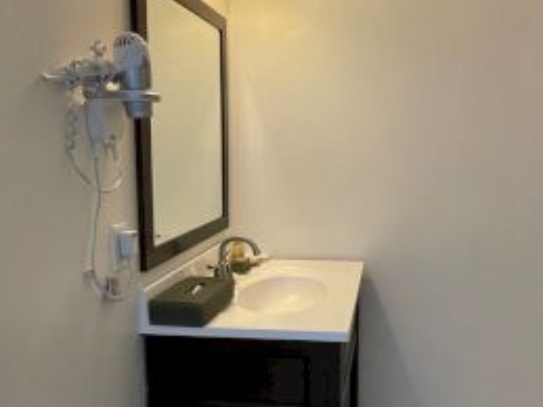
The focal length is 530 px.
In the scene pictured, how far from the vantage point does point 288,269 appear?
83.4 inches

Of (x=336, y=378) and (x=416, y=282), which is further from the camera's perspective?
(x=416, y=282)

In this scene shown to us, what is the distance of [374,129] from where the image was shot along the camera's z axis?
216 cm

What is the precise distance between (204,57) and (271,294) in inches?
35.6

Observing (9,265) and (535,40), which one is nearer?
(9,265)

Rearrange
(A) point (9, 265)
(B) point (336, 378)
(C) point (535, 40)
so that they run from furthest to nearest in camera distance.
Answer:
(C) point (535, 40) → (B) point (336, 378) → (A) point (9, 265)

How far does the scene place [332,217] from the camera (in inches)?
88.5

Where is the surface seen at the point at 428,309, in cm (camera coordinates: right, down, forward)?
(69, 46, 219)

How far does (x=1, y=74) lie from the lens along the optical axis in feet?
3.19

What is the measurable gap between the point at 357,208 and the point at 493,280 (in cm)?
65

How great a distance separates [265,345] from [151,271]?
0.39 m

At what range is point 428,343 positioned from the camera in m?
2.20

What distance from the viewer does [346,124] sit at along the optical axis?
219 centimetres

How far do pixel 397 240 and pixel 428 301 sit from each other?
0.97 ft

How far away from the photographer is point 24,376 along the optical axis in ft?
3.42

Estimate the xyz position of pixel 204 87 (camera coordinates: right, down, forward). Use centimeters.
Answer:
(-23, -42, 194)

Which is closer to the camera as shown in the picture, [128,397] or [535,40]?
[128,397]

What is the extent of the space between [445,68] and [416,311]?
1.03 meters

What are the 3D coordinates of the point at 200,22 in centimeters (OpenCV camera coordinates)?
(-23, -63, 187)

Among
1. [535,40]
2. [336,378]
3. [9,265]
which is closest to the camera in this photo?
[9,265]

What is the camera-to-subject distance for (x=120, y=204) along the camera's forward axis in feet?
4.52

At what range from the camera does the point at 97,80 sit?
114 cm

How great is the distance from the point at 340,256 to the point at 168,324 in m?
0.98
